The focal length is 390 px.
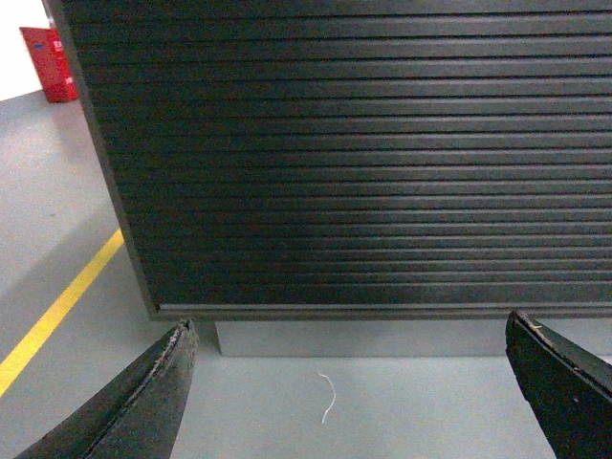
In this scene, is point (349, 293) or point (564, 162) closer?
point (564, 162)

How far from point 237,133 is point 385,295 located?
342 mm

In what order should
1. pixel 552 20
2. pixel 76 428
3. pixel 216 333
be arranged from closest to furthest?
pixel 76 428, pixel 552 20, pixel 216 333

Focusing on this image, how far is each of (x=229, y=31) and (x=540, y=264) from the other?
555 millimetres

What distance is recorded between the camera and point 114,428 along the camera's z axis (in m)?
0.066

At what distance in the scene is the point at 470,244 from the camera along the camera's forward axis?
1.895ft

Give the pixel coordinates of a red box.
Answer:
(49, 62)

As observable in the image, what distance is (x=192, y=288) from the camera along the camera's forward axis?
0.632 metres

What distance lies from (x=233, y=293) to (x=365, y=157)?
1.015 ft

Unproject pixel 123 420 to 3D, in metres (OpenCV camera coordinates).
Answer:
(-0.035, 0.033, 0.068)

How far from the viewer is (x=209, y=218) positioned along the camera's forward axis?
563mm

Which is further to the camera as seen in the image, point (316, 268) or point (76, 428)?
point (316, 268)

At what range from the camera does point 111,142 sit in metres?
0.510

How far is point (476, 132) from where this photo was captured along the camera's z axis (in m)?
0.492

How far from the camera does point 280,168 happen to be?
1.715ft

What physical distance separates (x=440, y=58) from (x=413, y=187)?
0.165 m

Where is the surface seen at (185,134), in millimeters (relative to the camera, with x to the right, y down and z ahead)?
(-171, -134, 502)

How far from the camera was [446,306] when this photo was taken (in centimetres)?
64.1
